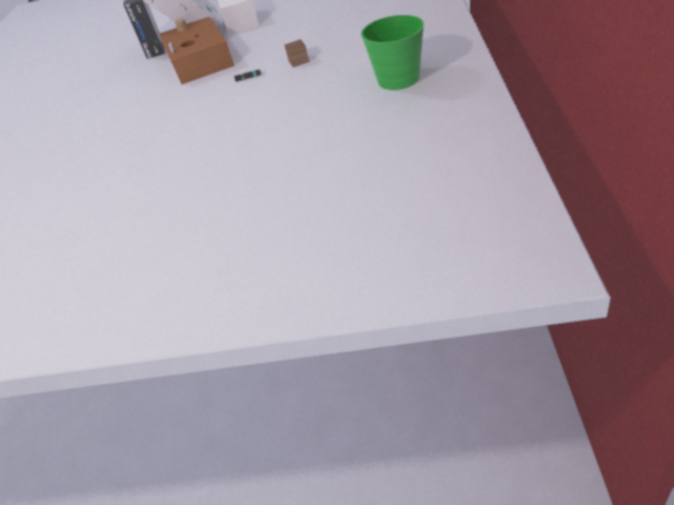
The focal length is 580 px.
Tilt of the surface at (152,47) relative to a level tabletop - 90°
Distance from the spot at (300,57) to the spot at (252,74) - 8.2 centimeters
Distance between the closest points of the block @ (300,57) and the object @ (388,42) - 13.6 centimeters
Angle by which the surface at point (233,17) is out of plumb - 0°
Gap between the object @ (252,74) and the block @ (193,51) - 5.3 centimeters
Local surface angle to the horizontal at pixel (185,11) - 90°
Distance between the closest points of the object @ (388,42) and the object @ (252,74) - 19.7 centimeters
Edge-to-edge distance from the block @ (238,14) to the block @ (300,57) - 18.5 centimeters
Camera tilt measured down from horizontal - 43°
